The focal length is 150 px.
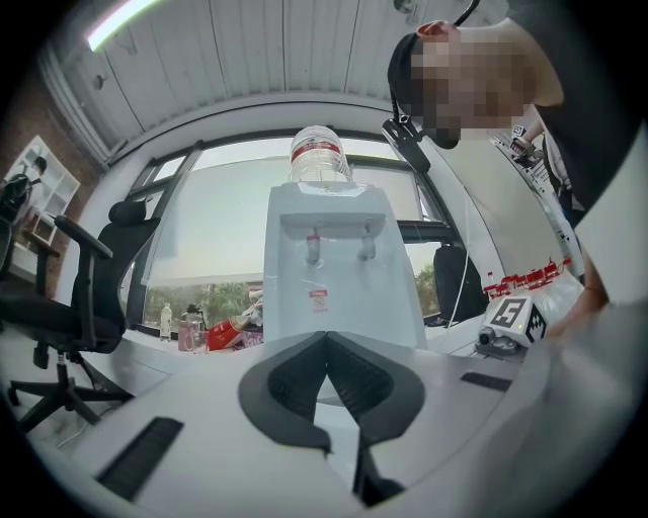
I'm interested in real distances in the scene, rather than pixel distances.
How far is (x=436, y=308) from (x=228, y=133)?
9.185 feet

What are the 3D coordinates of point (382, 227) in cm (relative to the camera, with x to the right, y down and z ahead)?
(13.7, -7.5, 34.5)

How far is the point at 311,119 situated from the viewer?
55.20 inches

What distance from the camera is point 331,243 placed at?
1.104ft

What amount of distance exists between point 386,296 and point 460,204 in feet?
4.39

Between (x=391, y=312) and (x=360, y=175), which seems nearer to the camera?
(x=391, y=312)

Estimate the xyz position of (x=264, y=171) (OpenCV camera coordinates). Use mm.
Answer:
(-540, -796, 1226)

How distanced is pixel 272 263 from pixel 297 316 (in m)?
0.11

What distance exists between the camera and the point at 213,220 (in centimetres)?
102.1

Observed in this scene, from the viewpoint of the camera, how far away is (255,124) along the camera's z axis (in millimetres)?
1351

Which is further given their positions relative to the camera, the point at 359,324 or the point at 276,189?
the point at 276,189

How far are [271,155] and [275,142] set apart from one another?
29.8 cm

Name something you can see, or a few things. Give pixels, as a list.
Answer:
- clear water bottle [320,156]

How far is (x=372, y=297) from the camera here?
296 mm

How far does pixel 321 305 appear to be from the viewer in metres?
0.28

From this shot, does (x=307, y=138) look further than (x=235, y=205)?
No

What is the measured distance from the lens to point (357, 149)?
4.967 feet

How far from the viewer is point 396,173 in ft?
4.57
